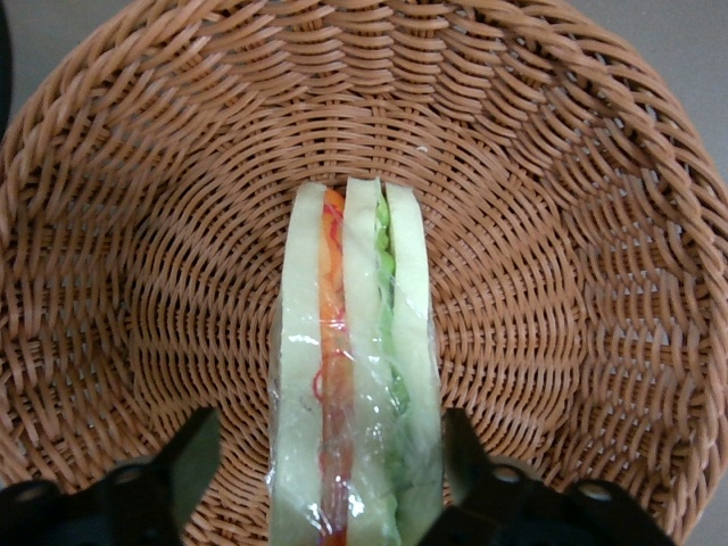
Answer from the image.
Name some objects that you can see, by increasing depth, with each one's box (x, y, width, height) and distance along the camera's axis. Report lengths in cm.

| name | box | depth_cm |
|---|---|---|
| wrapped sandwich | [268, 179, 174, 367] | 12.2 |
| brown wicker basket | [0, 0, 728, 545] | 18.6 |

